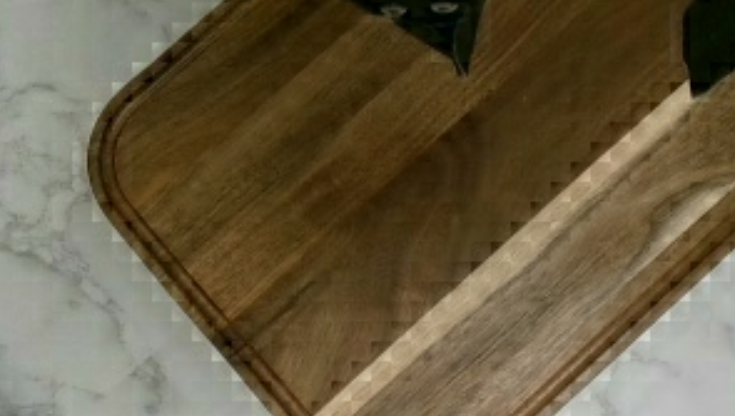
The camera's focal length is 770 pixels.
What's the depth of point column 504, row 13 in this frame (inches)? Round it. about 18 inches
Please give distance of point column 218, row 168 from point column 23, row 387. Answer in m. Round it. about 0.17 meters
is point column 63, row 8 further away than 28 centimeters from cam yes
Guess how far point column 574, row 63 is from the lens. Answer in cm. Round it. about 46 centimeters
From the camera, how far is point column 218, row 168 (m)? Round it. about 0.47 meters
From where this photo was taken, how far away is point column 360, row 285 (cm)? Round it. about 45 centimeters
